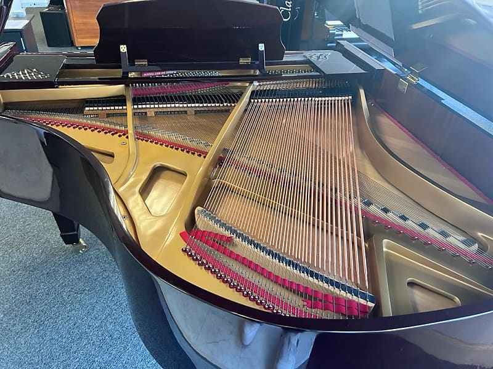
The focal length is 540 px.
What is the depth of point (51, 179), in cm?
185.9
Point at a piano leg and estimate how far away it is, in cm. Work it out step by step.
Pixel: (70, 232)
Edge pixels: (55, 213), (84, 251)
Size in pixels = √((84 − 55)² + (251 − 213)²) = 48 px
Physical size ≈ 21.2 cm
Depth = focal length × physical size ÷ size in pixels = 540 × 21.2 ÷ 48 = 238.5 cm
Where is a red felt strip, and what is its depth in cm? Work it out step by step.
Pixel: (287, 281)
Edge pixels: (180, 234), (366, 313)
Size in pixels = √((366 − 180)² + (313 − 234)²) = 202 px
Physical size ≈ 51.7 cm
Depth = focal length × physical size ÷ size in pixels = 540 × 51.7 ÷ 202 = 138.2 cm
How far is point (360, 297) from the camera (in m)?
1.313
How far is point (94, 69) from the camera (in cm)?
208.3
